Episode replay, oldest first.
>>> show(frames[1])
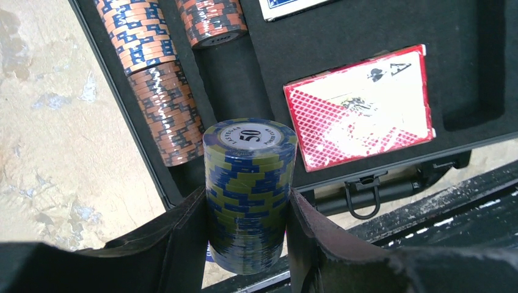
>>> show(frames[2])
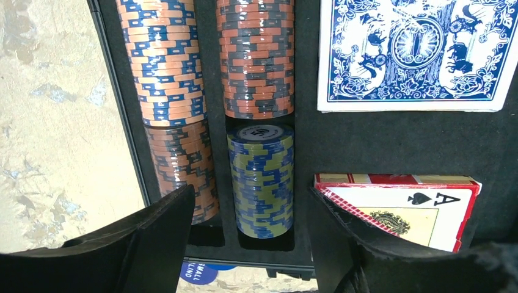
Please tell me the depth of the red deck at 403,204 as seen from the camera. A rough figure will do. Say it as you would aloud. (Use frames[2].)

six inches

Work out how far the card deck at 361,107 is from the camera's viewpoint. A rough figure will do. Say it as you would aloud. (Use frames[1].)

seven inches

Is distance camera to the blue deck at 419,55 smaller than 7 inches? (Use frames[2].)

yes

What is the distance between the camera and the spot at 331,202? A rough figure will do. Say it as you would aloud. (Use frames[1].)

ten inches

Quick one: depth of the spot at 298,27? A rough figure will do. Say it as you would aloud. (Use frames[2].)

five inches

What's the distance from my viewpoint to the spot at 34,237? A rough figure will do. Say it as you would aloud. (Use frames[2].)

twelve inches

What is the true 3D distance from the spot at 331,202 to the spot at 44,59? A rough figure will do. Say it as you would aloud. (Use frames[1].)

twelve inches

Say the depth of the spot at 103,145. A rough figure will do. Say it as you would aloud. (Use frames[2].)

nine inches

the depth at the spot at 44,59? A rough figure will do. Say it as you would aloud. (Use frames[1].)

nine inches

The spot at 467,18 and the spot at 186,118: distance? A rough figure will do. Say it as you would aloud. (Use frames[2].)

six inches

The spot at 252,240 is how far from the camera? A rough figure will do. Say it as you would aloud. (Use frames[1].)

five inches

